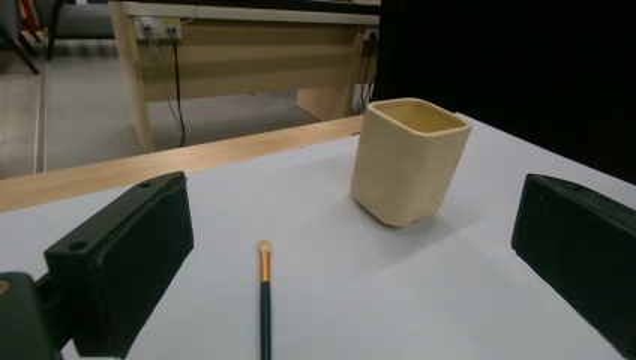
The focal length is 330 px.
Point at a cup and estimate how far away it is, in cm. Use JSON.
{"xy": [414, 135], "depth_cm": 28.0}
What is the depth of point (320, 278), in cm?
27.9
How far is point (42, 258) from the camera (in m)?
0.261
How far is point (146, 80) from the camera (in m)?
1.403
